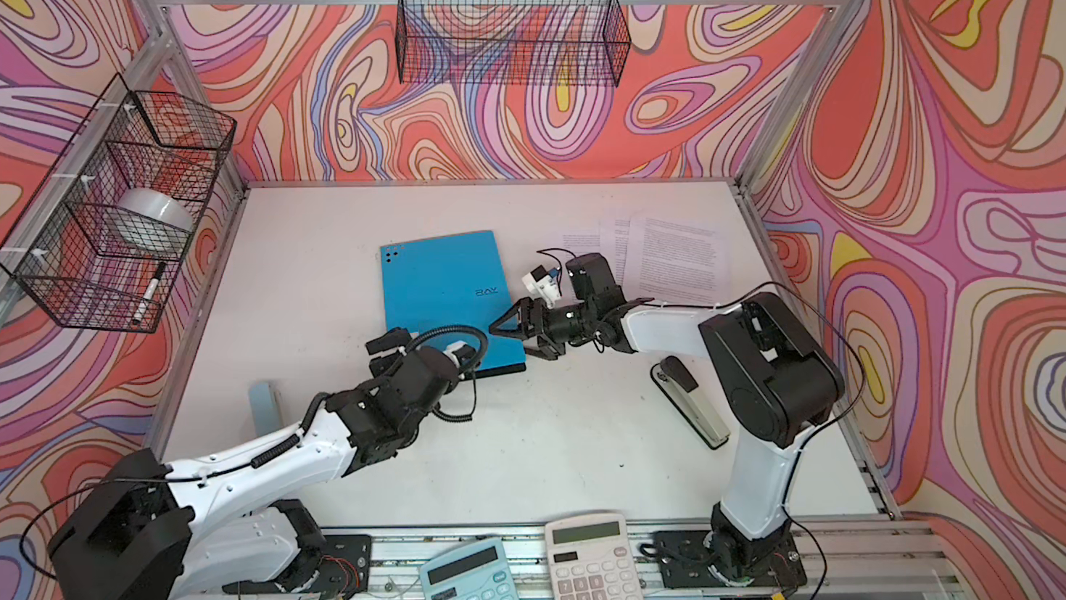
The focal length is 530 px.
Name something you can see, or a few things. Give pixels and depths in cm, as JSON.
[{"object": "white tape roll", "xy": [165, 207], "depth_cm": 75.6}]
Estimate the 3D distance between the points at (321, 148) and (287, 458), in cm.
82.0
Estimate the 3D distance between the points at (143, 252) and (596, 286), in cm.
66.4
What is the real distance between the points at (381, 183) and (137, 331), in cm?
67.0
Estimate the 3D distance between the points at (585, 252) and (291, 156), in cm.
69.6
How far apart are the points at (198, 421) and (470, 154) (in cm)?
75.4
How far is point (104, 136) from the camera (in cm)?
76.2
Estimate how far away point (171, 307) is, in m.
1.00
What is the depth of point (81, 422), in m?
0.77
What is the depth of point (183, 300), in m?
1.04
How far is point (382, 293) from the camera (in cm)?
103.0
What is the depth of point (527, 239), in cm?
113.3
